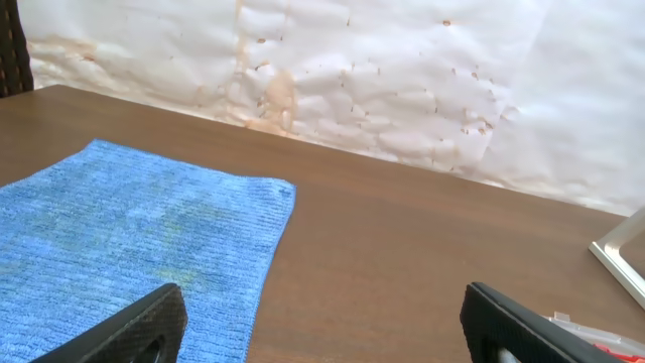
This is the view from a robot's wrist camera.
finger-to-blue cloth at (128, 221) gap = 31 cm
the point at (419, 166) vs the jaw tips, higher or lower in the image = higher
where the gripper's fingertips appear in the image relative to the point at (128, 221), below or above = below
